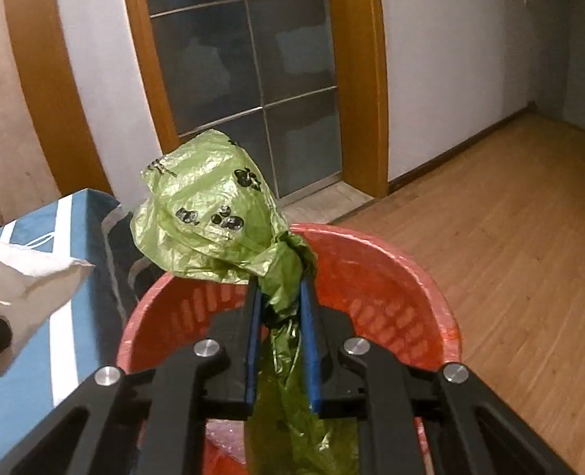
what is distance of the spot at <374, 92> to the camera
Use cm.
135.1

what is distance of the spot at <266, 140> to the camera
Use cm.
149.6

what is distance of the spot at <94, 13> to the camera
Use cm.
61.5

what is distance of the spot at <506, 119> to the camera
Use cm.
238.1

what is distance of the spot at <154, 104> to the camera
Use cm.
85.2

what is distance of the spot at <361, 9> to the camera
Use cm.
114.7

